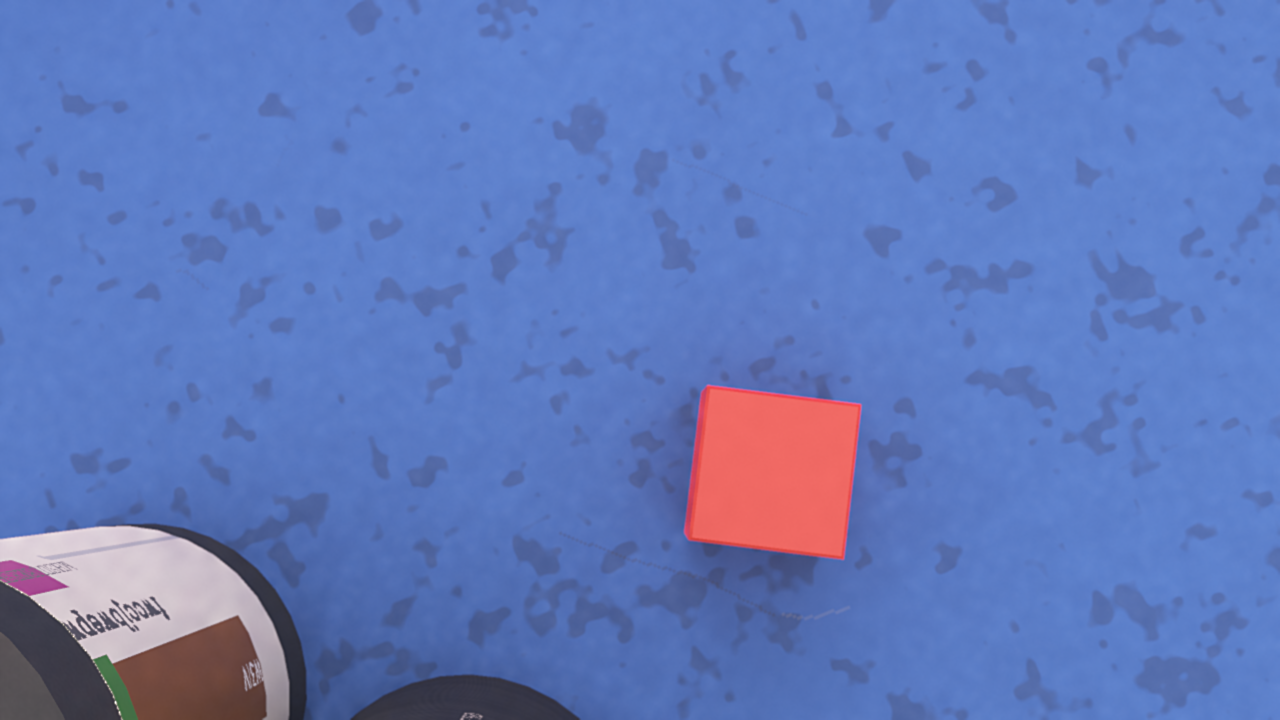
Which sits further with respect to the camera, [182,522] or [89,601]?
[182,522]

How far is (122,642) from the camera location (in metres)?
0.208

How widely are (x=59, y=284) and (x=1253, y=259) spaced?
247mm

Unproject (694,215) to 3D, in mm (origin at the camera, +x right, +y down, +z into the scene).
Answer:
(11, -30, 299)

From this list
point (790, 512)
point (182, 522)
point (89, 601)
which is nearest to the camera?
point (89, 601)

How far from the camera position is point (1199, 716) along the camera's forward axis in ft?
0.958

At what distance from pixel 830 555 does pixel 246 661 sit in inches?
4.20

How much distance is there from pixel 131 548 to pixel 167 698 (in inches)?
1.81

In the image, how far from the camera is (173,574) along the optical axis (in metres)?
0.250

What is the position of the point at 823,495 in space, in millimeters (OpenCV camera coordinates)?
(34, 25, 267)

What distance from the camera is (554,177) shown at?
300mm

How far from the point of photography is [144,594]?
0.755 ft

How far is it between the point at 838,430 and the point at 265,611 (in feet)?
0.379

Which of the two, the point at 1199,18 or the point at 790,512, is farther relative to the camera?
the point at 1199,18

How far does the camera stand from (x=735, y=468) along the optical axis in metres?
0.267

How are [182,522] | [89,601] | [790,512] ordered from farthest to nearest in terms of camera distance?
1. [182,522]
2. [790,512]
3. [89,601]

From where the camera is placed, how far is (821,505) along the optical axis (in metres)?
0.266

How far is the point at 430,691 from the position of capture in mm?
268

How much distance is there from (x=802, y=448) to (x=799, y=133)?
0.072m

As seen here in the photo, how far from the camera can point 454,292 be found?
11.74 inches

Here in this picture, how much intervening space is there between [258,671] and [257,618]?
15mm

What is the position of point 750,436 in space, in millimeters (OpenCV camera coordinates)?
(20, 14, 267)
